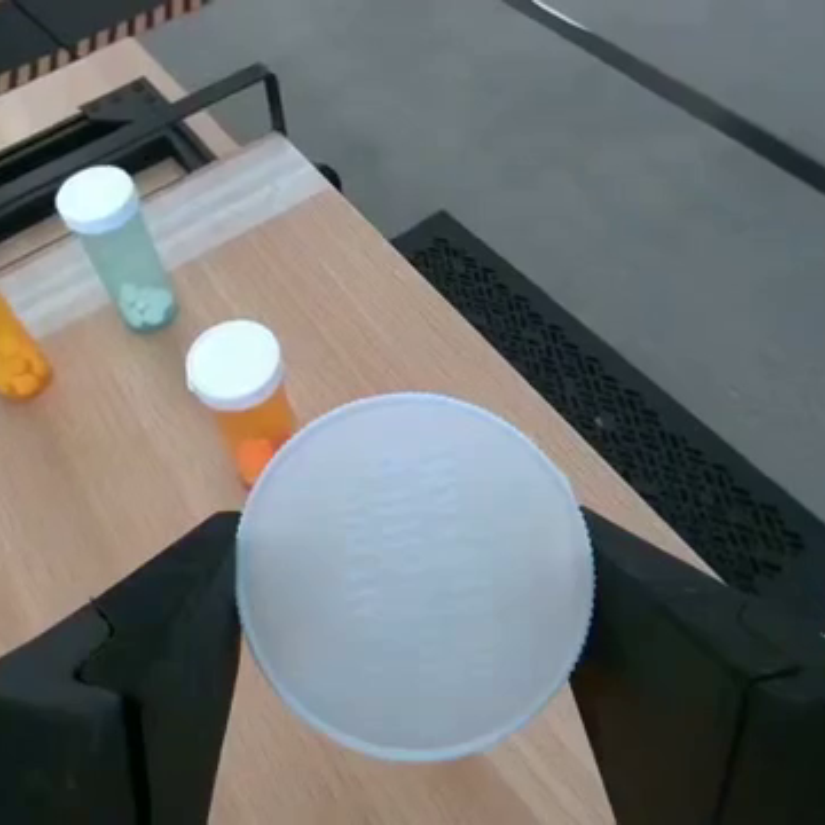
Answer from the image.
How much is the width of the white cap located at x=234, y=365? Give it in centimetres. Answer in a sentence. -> That'd be about 2.6 cm.
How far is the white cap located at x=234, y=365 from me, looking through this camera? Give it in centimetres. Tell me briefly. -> Close to 20.3 cm.
